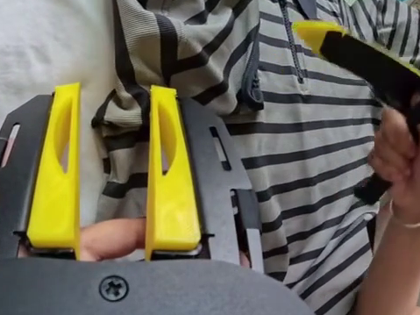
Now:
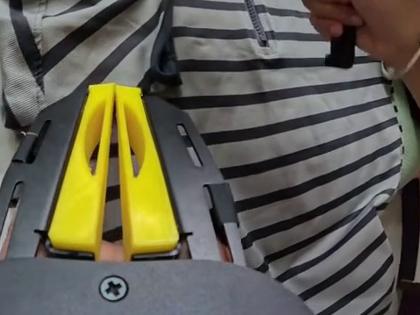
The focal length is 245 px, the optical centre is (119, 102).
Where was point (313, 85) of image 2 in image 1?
[327, 120]
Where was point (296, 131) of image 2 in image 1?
[317, 157]
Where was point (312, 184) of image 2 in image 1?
[320, 204]
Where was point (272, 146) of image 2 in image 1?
[298, 167]
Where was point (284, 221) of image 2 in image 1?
[298, 233]
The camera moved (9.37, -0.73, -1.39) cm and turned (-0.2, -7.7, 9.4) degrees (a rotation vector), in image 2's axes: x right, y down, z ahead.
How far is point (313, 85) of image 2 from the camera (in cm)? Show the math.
Match in image 1: (327, 120)
Lens distortion: too large to triangulate
Depth by eye ≈ 24.4 cm
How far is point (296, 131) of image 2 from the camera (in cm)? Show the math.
Match in image 1: (317, 157)
Lens distortion: too large to triangulate
Depth by eye ≈ 22.8 cm
